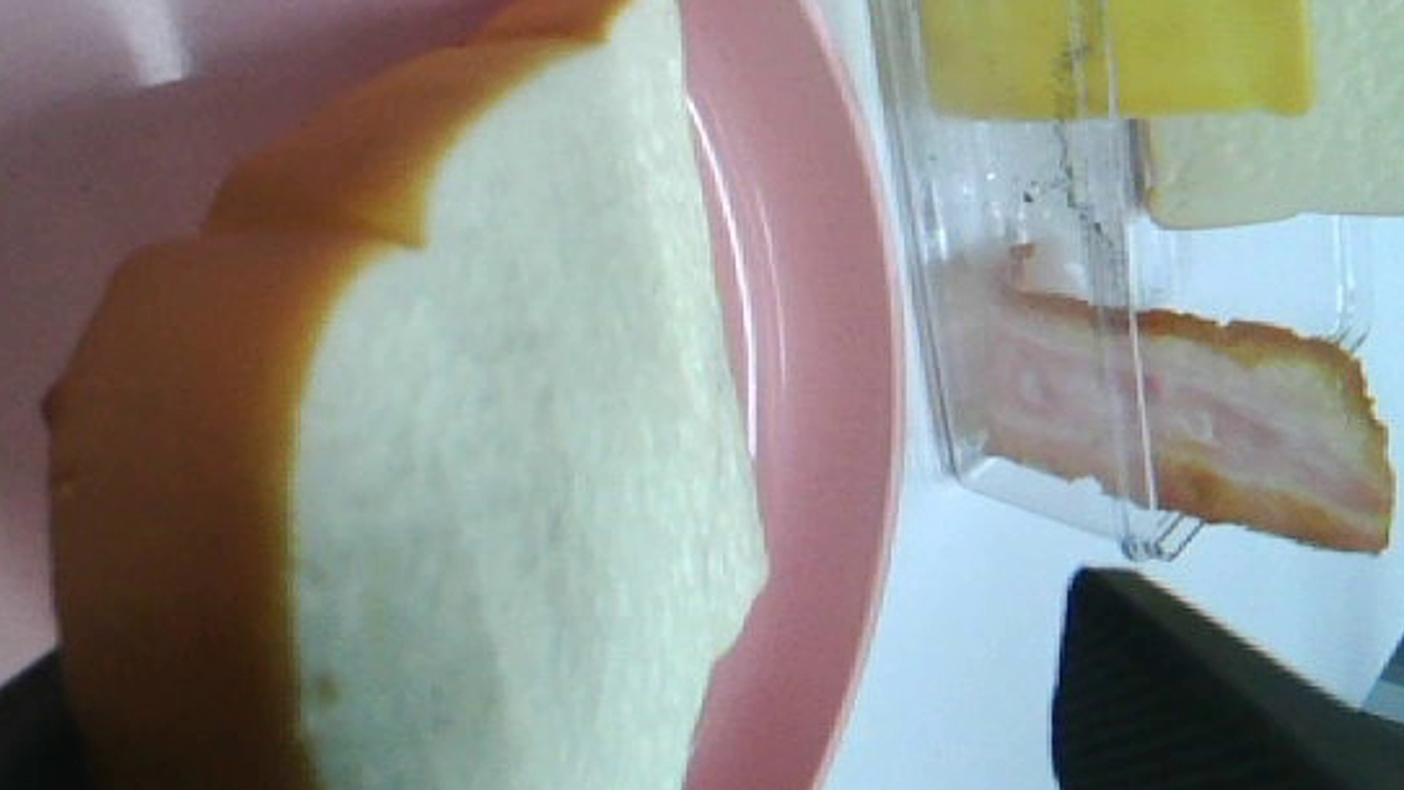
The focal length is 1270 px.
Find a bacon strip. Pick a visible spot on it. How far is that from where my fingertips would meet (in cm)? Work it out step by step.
Where the fingertips would meet: at (626, 667), depth ≈ 12.1 cm
Bacon strip: at (1268, 439), depth ≈ 23.3 cm
Forward = object depth - fingertip depth = 23.3 - 12.1 = 11.2 cm
Right of the fingertips ≈ 11.6 cm
Down from the fingertips ≈ -1.2 cm
Distance = √(forward² + right² + down²) = √(11.2² + 11.6² + (-1.2)²) = 16.2 cm
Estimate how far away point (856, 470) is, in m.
0.232
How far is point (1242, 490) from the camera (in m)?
0.242
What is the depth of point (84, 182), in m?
0.153
